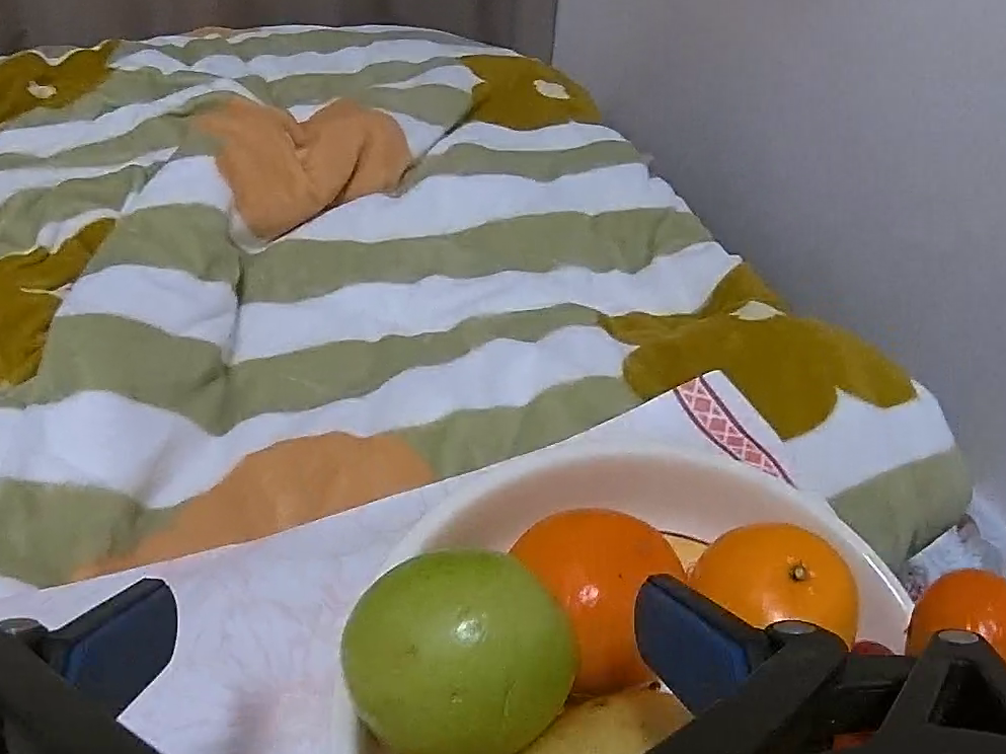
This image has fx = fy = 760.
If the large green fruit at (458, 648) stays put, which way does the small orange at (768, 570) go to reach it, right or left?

left

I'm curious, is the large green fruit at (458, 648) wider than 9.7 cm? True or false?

false

